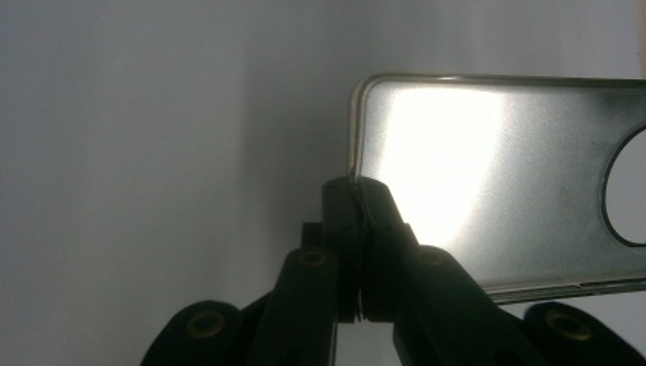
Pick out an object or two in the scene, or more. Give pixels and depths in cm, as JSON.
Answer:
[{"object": "case", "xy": [488, 166], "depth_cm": 9.9}]

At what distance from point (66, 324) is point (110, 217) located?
1.49 inches

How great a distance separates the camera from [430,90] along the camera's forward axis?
9.4 centimetres

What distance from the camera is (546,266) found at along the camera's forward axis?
0.11 m

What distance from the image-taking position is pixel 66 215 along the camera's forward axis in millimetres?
115

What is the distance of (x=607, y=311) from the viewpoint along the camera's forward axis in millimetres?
245

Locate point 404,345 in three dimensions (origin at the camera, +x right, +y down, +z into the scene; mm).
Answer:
(17, 33, 67)

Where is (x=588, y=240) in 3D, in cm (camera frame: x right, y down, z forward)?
(9.2, 2.0, 11.4)

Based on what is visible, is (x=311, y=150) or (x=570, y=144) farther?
(x=311, y=150)

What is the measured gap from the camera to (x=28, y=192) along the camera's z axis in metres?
0.11

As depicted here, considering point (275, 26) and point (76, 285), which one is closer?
point (76, 285)

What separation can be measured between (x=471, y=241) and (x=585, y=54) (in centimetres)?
28.5

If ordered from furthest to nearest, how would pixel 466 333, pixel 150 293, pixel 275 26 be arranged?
pixel 275 26 → pixel 150 293 → pixel 466 333

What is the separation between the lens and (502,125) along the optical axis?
0.318ft

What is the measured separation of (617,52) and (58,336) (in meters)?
0.45

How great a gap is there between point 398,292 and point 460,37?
0.20 m

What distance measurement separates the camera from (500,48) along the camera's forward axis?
233 millimetres

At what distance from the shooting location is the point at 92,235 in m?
0.12
